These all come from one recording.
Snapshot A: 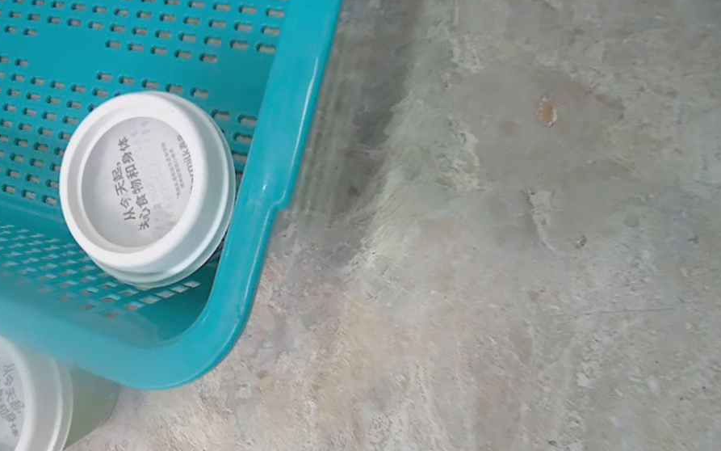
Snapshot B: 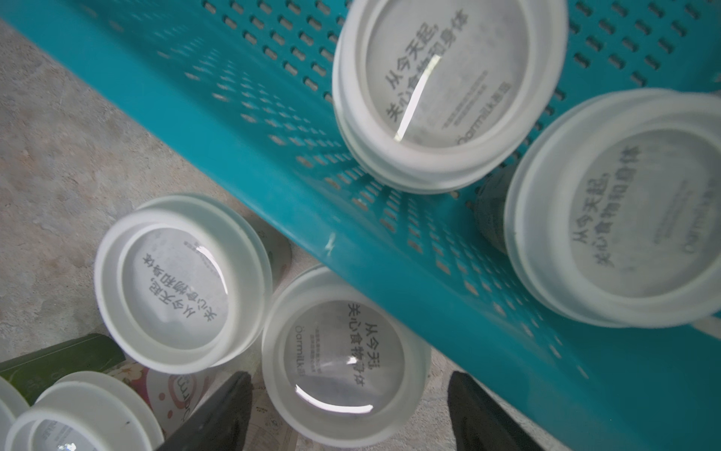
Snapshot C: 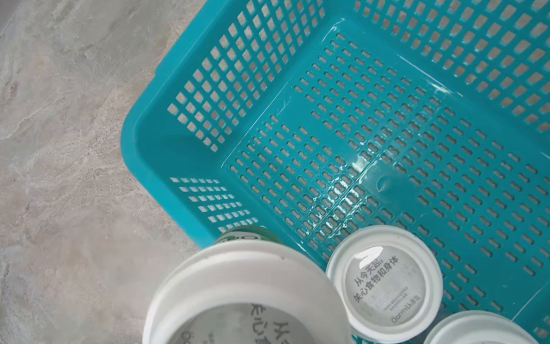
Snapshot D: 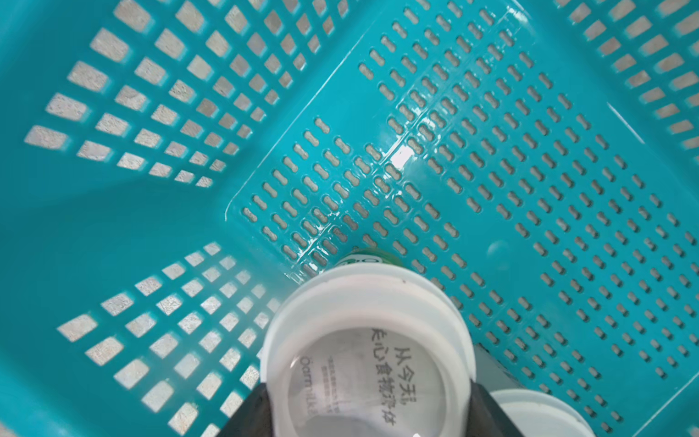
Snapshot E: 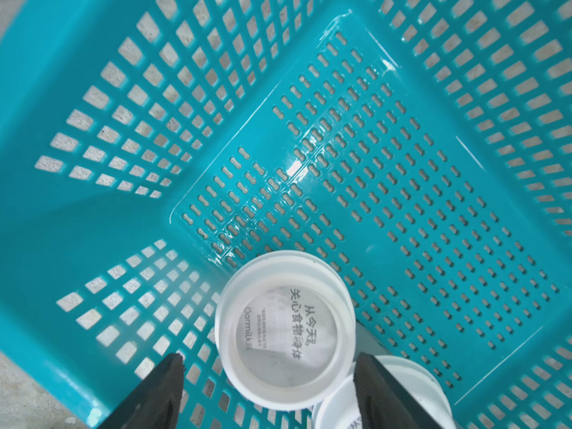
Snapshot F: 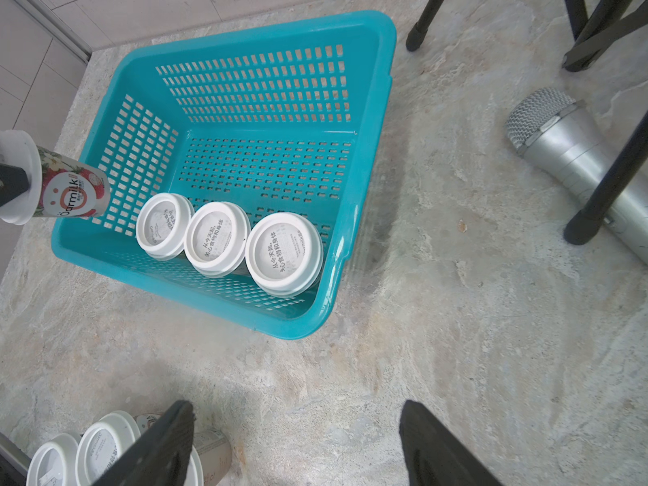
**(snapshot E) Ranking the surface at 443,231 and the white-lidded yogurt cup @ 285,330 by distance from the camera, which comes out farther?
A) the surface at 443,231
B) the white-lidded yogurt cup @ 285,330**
A)

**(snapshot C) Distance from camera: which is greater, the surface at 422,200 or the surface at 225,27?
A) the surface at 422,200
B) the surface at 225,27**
A)

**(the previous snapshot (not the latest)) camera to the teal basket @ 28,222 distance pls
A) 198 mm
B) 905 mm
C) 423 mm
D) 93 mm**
D)

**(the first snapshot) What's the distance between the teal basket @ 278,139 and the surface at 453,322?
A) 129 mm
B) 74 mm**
A)

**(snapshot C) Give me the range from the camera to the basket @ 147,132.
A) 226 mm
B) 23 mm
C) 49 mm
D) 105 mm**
A)

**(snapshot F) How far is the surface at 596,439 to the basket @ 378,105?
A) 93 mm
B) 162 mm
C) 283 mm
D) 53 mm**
C)

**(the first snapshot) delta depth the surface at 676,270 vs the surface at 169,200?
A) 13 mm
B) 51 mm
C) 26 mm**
B)

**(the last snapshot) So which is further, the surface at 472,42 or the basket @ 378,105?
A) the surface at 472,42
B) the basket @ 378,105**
A)

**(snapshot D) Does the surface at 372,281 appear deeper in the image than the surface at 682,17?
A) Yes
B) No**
B)

